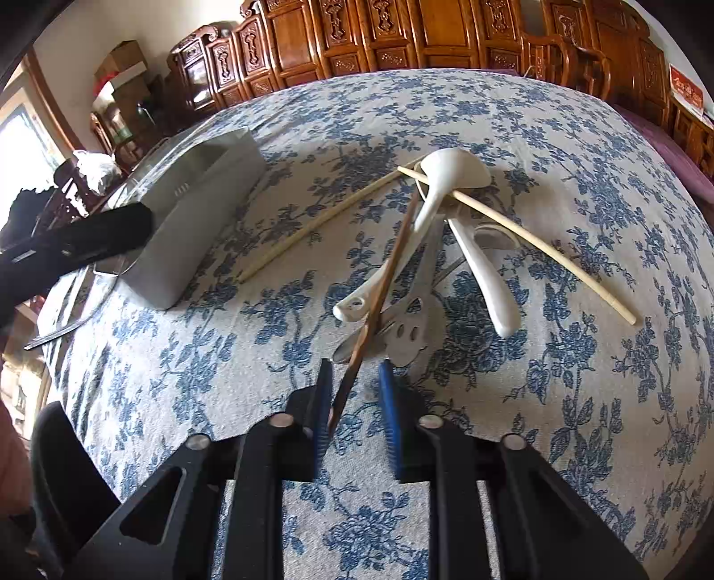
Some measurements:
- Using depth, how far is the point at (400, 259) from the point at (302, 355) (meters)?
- 0.078 meters.
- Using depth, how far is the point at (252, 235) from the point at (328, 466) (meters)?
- 0.180 meters.
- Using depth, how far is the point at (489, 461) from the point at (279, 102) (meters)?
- 0.655 meters.
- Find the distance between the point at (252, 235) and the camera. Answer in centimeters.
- 21.1 centimeters.
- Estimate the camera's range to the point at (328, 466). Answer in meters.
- 0.111 meters.
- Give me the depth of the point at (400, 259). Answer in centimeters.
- 15.8 centimeters.
